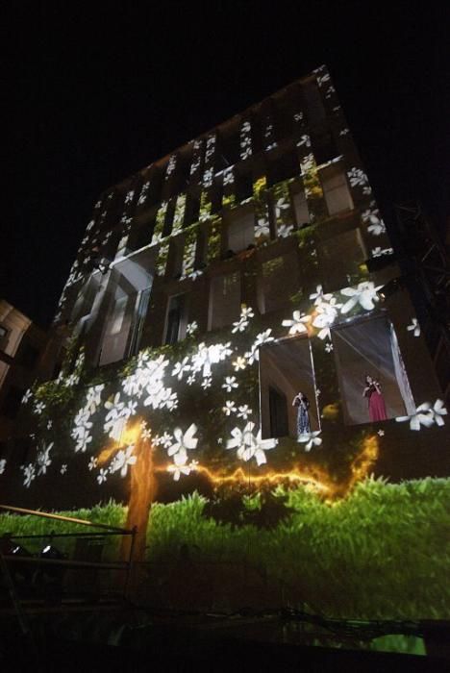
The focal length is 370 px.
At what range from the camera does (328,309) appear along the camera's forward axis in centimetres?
824

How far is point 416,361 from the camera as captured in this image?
21.8 ft

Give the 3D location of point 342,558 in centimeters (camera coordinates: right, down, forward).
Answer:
(178, 336, 559)

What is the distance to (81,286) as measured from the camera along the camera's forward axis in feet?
48.4

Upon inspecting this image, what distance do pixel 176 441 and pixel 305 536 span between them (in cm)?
350

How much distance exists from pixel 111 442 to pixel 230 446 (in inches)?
138

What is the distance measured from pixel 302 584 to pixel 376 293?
5.56 meters

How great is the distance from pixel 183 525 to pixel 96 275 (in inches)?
413

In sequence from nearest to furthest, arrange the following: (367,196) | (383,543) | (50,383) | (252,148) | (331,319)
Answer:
1. (383,543)
2. (331,319)
3. (367,196)
4. (50,383)
5. (252,148)

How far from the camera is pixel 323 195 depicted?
10.7m

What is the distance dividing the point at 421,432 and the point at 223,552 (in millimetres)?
3968

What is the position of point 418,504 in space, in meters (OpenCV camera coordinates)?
(2.88, 2.49, 5.48)

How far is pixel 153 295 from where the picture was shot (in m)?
12.0

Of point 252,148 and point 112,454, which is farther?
point 252,148

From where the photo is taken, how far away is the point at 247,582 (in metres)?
6.04

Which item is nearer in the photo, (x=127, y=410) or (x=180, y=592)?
(x=180, y=592)

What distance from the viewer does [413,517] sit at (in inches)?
214

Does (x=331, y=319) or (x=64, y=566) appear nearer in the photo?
(x=64, y=566)

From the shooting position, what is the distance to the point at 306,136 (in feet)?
42.3

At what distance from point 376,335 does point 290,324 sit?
2018 millimetres

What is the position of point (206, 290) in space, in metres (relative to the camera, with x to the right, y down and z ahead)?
(-0.56, -1.36, 10.97)

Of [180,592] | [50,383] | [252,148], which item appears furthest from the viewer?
[252,148]

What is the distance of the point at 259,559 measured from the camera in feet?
20.2
